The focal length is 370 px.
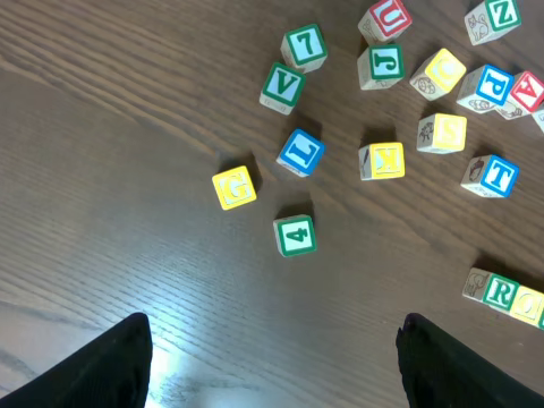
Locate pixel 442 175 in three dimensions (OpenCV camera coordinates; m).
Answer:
(0.166, -0.028, 0.357)

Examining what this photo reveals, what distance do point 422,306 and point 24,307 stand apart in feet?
1.202

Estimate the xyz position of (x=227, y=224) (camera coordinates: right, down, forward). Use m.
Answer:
(-0.041, 0.019, 0.338)

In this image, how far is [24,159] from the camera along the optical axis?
0.320m

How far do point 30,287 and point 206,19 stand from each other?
11.28 inches

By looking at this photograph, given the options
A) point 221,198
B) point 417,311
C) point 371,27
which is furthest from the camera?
point 417,311

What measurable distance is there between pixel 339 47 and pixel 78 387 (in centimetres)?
35.0

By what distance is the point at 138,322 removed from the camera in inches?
3.47

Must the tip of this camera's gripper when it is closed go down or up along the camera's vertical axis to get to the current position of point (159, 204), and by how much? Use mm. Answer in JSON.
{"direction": "up", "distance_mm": 33}

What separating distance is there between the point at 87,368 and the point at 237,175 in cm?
24.8

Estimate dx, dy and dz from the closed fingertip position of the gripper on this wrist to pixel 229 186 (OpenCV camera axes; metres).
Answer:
(-0.035, -0.049, 0.212)

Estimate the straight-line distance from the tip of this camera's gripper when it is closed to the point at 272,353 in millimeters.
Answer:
270

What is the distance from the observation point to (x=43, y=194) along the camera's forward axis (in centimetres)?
32.2

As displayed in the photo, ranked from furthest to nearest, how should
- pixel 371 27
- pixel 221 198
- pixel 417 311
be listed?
1. pixel 417 311
2. pixel 371 27
3. pixel 221 198

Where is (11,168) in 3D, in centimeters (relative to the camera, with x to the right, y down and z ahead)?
(-22.7, -3.1, 31.9)

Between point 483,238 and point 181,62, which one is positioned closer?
point 181,62

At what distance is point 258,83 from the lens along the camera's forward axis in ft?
1.113

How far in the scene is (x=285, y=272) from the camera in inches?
13.53

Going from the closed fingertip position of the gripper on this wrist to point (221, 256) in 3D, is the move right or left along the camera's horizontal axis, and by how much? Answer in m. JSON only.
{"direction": "left", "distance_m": 0.045}

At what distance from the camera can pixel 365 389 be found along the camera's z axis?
0.352 metres

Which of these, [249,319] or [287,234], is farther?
[249,319]

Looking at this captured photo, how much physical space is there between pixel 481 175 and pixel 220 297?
262mm

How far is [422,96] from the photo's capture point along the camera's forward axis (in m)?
0.355

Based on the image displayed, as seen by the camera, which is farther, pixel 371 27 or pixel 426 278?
pixel 426 278

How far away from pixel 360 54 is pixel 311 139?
0.108 m

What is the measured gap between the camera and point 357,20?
0.348 metres

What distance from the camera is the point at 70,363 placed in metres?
0.067
